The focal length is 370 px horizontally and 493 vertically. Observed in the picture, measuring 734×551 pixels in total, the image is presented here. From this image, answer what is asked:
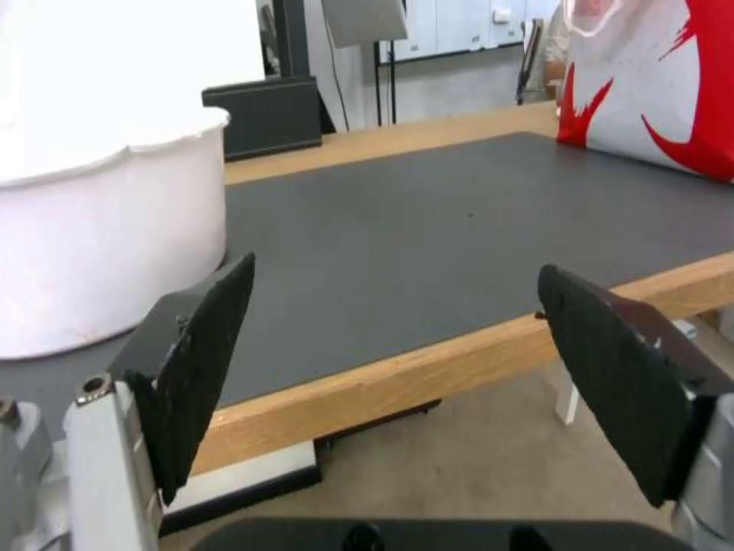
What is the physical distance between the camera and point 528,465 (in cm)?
110.1

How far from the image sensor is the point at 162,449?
0.272ft

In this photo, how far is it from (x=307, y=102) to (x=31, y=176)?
0.532 meters

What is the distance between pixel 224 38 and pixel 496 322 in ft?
2.328

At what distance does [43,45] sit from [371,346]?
0.796m

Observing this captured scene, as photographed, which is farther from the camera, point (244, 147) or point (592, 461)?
point (592, 461)

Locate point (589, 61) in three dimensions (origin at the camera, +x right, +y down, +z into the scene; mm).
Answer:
(281, -204, 465)

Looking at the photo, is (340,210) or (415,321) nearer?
(415,321)

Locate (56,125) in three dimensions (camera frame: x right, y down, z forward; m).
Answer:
(-0.586, -0.216, 0.698)

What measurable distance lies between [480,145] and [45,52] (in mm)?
777

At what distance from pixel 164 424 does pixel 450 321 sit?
19.3 centimetres

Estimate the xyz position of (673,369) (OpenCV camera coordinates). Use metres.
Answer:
(0.065, 0.015, 0.078)

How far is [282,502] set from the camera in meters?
1.075

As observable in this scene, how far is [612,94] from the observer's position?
0.445 m

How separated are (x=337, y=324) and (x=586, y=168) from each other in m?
0.383

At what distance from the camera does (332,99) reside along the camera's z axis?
294.6 centimetres

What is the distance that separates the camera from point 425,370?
0.746ft

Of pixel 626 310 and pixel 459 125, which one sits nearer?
pixel 626 310

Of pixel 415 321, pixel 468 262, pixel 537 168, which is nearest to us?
pixel 415 321

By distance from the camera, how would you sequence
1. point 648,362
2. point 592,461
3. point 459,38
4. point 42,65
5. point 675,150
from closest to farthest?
point 648,362, point 675,150, point 42,65, point 592,461, point 459,38

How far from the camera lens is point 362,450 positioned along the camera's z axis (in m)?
1.194

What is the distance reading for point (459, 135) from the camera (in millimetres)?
682

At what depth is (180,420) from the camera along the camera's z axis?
0.089 m
